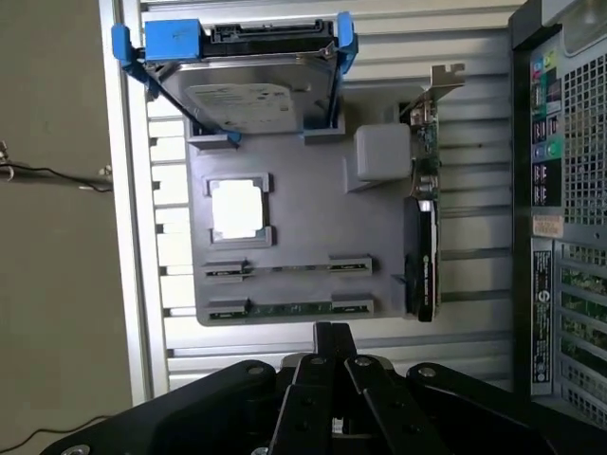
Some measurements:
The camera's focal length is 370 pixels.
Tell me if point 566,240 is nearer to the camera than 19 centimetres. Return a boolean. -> False
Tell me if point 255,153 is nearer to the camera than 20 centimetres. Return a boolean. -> False
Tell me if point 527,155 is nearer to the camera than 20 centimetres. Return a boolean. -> False
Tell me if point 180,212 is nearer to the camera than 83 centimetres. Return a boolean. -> True
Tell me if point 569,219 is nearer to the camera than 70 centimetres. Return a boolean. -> True
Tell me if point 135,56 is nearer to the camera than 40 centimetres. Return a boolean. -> True
